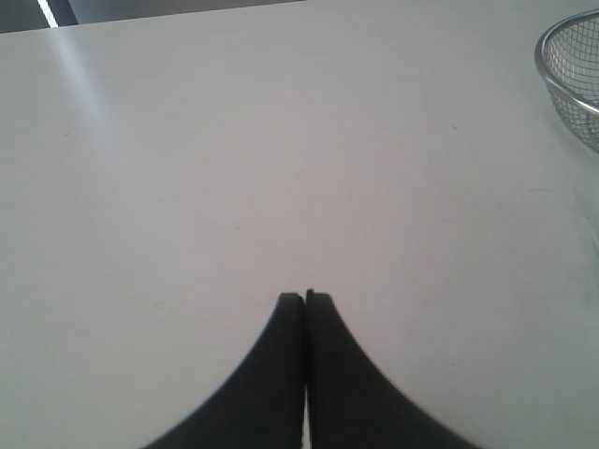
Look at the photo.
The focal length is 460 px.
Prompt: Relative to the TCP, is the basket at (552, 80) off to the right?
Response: Yes.

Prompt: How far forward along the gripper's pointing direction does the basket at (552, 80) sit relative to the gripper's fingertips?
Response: Approximately 231 mm.

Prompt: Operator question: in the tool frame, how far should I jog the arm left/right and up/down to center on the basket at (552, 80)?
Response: Right: 175 mm / up: 38 mm.

